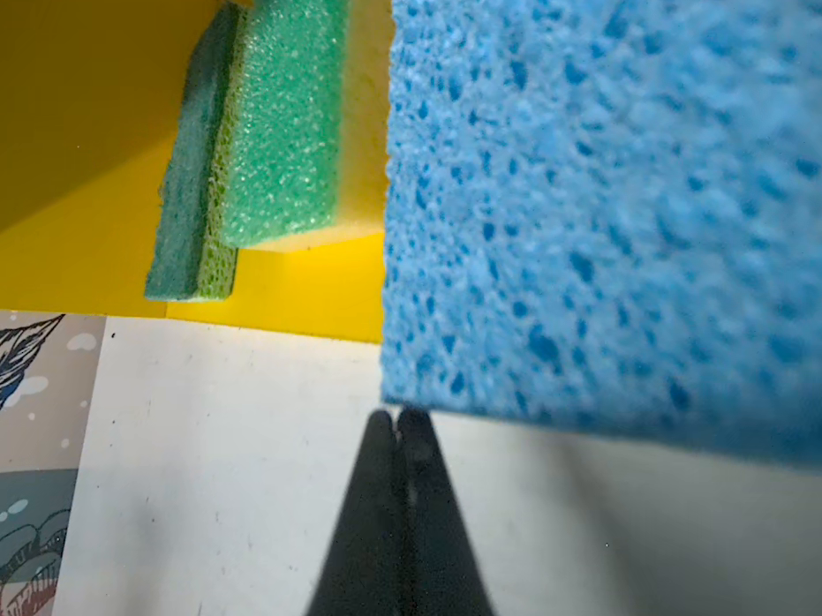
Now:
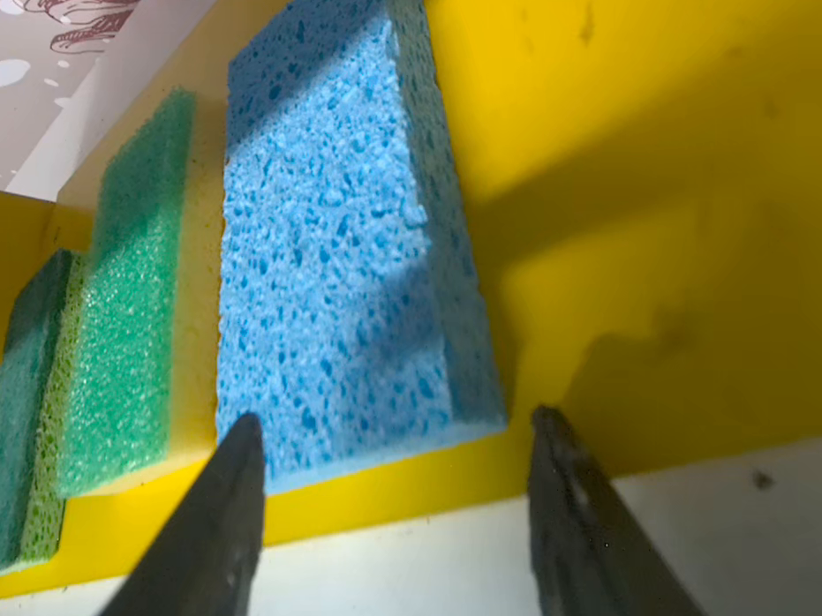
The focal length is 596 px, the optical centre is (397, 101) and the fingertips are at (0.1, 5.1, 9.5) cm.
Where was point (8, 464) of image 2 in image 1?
[185, 207]
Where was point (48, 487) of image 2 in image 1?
[218, 234]
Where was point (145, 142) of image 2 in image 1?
out of view
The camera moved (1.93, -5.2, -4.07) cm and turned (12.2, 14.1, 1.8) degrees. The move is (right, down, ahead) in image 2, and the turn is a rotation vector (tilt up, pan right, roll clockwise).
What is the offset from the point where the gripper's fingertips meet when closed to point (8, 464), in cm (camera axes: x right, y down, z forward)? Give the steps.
Match in image 1: (185, 207)
Lens distortion: small, but non-square pixels can throw off triangulation
Depth: about 24.3 cm
Right of the camera: about -15.9 cm
Down from the camera: about 13.9 cm
From the fingertips = (right, down, depth) - fingertips = (-15.9, 13.9, 24.3) - (0.1, 5.1, 9.5) = (-16.0, 8.8, 14.8) cm
If I closed now, would that point be between the fingertips? no
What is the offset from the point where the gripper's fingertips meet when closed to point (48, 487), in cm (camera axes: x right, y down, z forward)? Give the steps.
Match in image 1: (218, 234)
Lens distortion: small, but non-square pixels can throw off triangulation
Depth: about 23.1 cm
Right of the camera: about -13.6 cm
Down from the camera: about 14.0 cm
From the fingertips = (right, down, depth) - fingertips = (-13.6, 14.0, 23.1) - (0.1, 5.1, 9.5) = (-13.7, 8.9, 13.6) cm
If I closed now, would that point be between the fingertips? no
